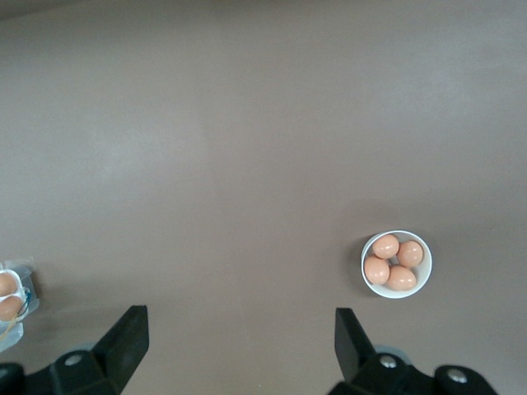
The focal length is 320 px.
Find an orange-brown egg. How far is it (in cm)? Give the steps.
Position in the image: (401, 280)
Endpoints: (389, 276), (416, 282)
Size in the image = √((416 − 389)² + (282 − 276)²) = 28 px
Actual size ≈ 4.3 cm
Depth = focal length × actual size ÷ size in the image = 320 × 4.3 ÷ 28 = 49.1 cm
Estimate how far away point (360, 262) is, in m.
0.580
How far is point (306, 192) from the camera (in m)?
0.570
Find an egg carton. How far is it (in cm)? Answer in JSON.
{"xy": [20, 269], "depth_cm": 60.0}
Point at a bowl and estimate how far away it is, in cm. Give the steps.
Position in the image: (422, 271)
Endpoints: (396, 230), (396, 298)
Size in the image = 298 − 230 = 68 px
Actual size ≈ 11.4 cm
Depth = focal length × actual size ÷ size in the image = 320 × 11.4 ÷ 68 = 53.6 cm
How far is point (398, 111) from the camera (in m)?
0.547
